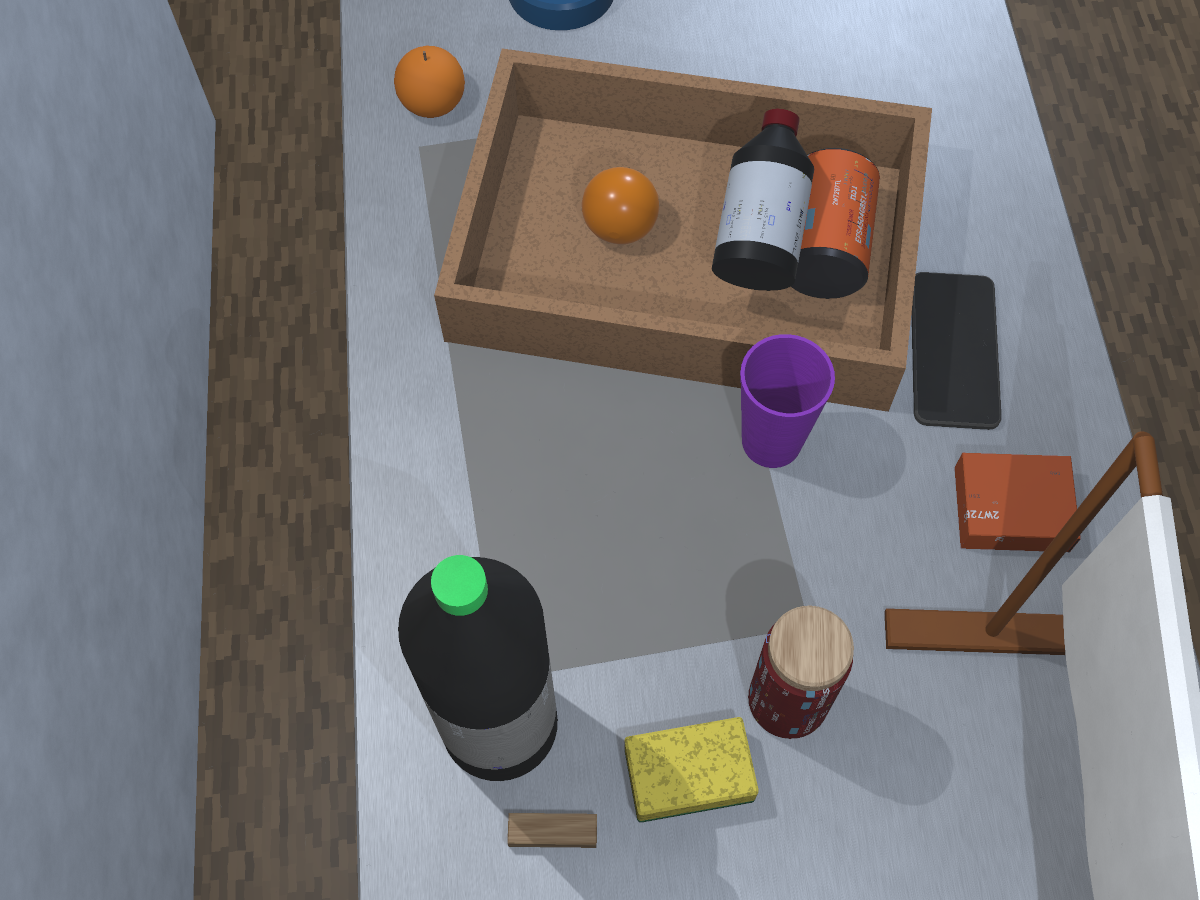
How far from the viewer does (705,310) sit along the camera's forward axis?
3.913 feet

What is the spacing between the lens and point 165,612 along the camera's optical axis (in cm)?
163.1

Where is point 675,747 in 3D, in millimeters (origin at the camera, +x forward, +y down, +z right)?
(1002, 215, 55)

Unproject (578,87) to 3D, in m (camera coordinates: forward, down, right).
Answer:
(1.234, -0.323, -0.019)

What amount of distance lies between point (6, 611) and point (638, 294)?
0.60m

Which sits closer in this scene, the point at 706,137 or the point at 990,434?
the point at 990,434

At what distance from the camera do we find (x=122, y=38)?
1668 millimetres

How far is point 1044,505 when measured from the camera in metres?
1.08

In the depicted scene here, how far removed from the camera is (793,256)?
3.632 feet

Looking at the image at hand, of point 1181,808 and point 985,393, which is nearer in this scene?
point 1181,808

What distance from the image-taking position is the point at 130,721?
4.814 ft

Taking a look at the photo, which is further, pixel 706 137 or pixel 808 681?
pixel 706 137

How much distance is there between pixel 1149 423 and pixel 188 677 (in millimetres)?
1315

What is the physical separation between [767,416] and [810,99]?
0.33 meters

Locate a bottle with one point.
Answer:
(482, 665)

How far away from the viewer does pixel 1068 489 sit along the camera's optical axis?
1089 mm

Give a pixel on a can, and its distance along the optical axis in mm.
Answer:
(838, 224), 1141 mm

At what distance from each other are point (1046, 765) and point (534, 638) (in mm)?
440

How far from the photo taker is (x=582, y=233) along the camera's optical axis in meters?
1.23
